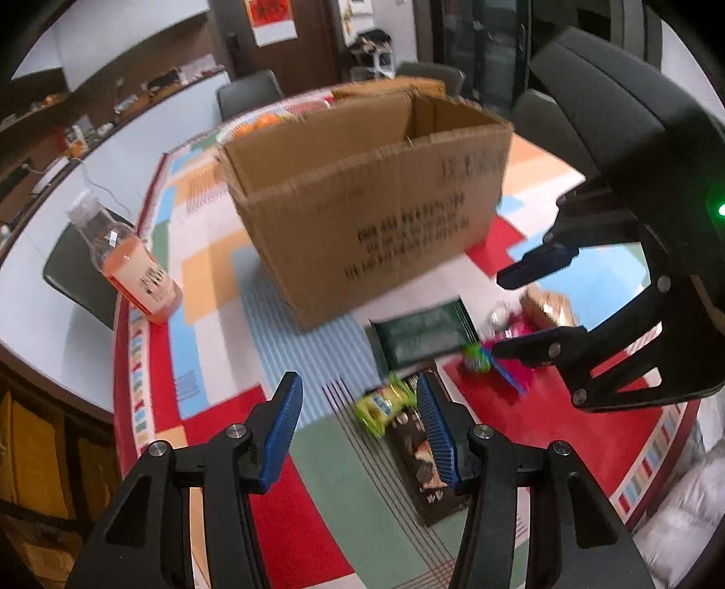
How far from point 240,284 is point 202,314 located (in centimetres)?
6.0

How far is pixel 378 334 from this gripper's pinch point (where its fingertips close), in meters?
0.12

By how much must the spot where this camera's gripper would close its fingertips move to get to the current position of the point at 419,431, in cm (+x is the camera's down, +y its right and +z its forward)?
(5.6, 4.4, 5.9)

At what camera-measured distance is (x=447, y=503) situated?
6.16 inches

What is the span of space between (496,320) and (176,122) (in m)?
2.05

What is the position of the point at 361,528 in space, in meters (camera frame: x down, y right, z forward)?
(0.168, 0.001, 0.164)

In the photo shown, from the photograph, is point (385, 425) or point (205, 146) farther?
point (205, 146)

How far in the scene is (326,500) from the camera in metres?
0.18

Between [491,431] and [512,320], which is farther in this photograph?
[512,320]

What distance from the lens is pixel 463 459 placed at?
68mm

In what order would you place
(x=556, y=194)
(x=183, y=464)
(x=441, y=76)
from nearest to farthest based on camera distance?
(x=183, y=464) < (x=556, y=194) < (x=441, y=76)

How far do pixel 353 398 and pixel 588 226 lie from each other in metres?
0.21

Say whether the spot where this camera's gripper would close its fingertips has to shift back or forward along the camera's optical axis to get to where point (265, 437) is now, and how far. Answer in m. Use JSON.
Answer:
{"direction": "back", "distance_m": 0.054}

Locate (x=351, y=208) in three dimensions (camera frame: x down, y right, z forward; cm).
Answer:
(-6.6, -0.6, 17.6)

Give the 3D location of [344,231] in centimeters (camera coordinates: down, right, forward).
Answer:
(-5.3, -1.1, 18.9)

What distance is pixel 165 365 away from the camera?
26.2 centimetres

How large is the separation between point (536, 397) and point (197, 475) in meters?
0.25

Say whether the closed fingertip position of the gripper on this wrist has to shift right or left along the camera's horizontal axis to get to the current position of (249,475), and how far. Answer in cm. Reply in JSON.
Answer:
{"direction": "left", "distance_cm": 3.0}

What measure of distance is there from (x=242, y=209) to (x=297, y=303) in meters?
0.10

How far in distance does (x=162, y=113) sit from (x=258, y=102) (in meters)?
0.69

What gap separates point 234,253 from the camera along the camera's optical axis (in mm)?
347

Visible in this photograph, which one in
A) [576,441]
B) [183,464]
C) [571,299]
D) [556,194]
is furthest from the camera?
[556,194]

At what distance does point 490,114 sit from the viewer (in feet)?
0.63

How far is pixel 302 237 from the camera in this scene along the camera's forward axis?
0.18 meters

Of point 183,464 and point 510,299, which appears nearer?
point 183,464

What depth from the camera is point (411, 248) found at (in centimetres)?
23.8

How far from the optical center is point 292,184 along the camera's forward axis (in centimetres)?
14.4
